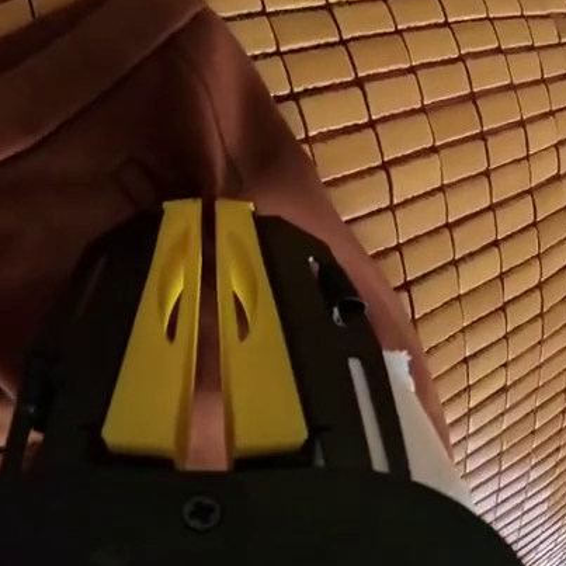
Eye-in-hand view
Looking through the camera, the surface at x=73, y=503 is about 2 inches away.
The camera is separated from the surface at x=351, y=507 by 2 inches.
From the look of it, the surface at x=235, y=532 is 2 inches from the camera.
Measured from the camera, the surface at x=284, y=540 is 2 inches away.
The direct distance between the surface at x=351, y=507 and the surface at x=142, y=490 works out to 1 inch.
